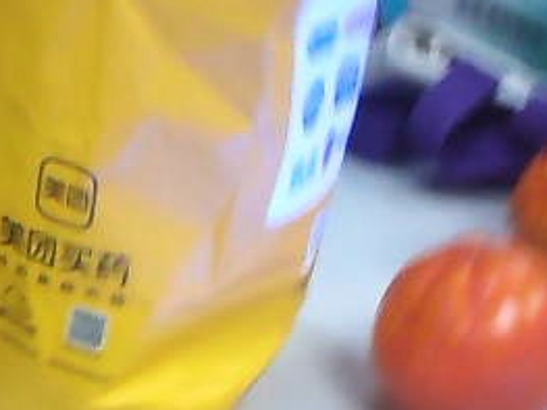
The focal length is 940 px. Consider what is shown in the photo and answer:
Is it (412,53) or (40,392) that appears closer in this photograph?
(40,392)

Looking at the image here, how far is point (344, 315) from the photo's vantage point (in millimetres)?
467

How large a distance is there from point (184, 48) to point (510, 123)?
38.8cm

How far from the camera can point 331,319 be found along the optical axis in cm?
46.1

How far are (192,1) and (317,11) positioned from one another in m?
0.04

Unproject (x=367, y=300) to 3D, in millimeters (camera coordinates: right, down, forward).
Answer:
(47, 48, 483)

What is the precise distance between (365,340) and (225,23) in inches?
9.12

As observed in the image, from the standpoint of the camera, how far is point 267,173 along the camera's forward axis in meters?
0.28

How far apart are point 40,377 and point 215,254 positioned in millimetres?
76

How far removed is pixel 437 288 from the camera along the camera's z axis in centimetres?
36.5

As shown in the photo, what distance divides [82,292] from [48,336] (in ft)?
0.07

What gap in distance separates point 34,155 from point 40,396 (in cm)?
8.7

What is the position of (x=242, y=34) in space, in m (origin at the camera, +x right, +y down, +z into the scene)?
(-0.009, -0.044, 0.254)

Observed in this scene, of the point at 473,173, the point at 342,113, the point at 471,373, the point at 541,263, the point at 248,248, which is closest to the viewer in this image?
the point at 248,248

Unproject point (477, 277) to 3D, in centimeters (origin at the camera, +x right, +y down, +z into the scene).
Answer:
(7.4, 2.7, 36.2)

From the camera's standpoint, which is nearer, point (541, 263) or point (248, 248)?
point (248, 248)

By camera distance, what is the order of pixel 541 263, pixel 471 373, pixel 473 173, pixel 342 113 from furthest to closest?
pixel 473 173 → pixel 541 263 → pixel 471 373 → pixel 342 113

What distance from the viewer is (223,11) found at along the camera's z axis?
25.2cm

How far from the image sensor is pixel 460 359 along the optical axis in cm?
35.2

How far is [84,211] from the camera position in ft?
0.91

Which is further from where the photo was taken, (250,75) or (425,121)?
(425,121)

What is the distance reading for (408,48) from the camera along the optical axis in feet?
2.19

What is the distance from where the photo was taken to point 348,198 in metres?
0.60
